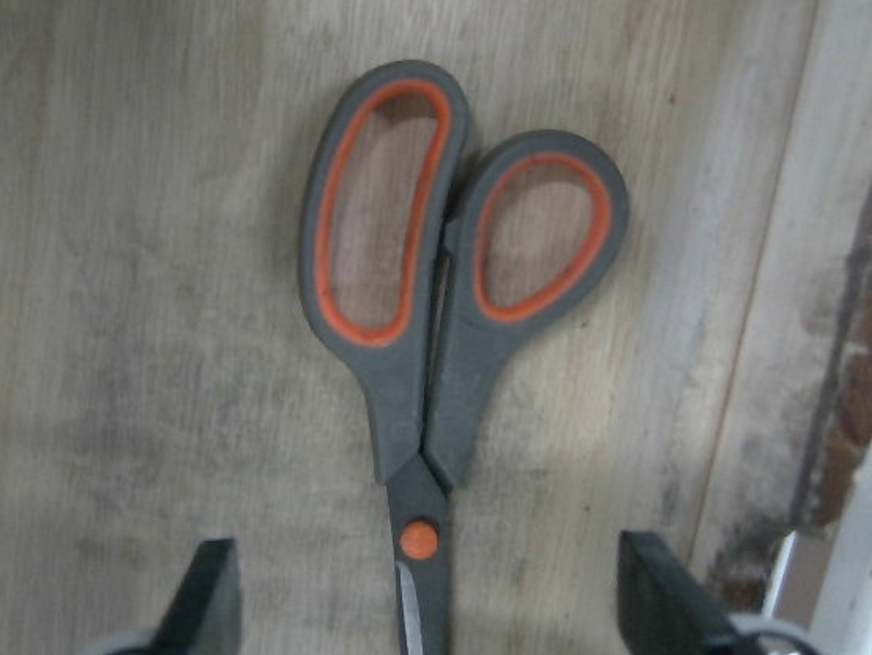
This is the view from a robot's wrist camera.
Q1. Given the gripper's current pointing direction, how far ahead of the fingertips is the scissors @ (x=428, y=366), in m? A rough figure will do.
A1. 0.03 m along the approach axis.

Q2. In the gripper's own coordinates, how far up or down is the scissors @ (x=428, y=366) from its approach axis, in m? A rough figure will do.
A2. Go 0.04 m up.

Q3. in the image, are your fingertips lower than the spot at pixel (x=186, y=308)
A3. Yes.

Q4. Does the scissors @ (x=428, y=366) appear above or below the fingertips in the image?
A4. The scissors @ (x=428, y=366) appears above the fingertips in the image.

